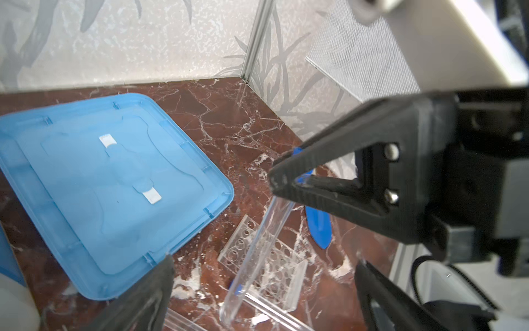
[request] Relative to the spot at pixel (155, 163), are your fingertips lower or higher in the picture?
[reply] In the picture, the fingertips appear lower than the spot at pixel (155, 163).
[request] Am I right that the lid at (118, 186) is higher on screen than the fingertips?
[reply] Yes.
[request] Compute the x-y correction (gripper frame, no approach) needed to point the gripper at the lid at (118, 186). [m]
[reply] Move the gripper 0.236 m to the left and 0.080 m down.
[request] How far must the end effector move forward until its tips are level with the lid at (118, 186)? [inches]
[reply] Roughly 7.9 in.
